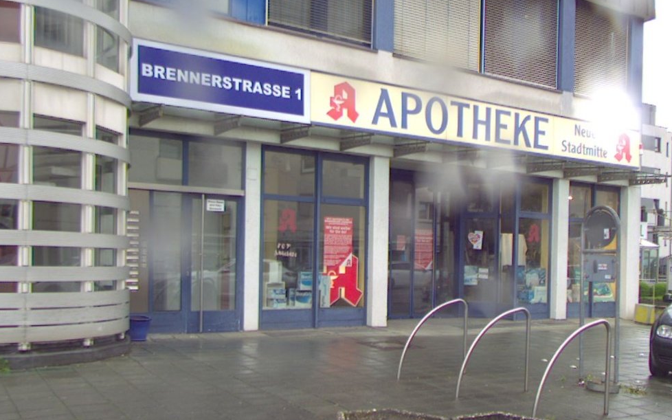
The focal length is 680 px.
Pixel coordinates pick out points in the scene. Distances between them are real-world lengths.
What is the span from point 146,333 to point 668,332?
6.99 m

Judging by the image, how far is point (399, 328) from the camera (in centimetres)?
1223

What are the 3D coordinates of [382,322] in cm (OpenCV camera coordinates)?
(86, 198, 1244)

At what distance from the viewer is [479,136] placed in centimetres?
1364

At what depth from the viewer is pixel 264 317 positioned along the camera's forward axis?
11.4m

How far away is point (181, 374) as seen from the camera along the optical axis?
7.23 m

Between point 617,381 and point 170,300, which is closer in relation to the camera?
point 617,381

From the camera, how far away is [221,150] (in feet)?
39.9

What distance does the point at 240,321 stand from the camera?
11.1m

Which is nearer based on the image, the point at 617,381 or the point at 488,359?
the point at 617,381

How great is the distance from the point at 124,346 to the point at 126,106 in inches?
115

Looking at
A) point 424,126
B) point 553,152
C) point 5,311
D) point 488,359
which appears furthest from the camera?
point 553,152

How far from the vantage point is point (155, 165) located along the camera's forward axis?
12076 mm

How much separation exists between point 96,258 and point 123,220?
26.8 inches

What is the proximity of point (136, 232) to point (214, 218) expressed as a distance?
7.96ft

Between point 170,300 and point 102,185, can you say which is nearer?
point 102,185

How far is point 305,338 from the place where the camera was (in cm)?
1039

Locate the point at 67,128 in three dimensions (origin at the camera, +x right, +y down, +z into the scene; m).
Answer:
(-3.38, -0.98, 8.70)

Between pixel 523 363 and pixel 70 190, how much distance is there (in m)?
5.97

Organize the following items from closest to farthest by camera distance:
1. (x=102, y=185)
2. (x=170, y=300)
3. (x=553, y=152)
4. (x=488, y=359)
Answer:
(x=488, y=359)
(x=102, y=185)
(x=170, y=300)
(x=553, y=152)

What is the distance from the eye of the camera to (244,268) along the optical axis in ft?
36.7

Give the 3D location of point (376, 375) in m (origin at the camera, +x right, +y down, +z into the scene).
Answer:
(0.46, 1.79, 7.55)

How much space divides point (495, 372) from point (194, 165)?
679 cm
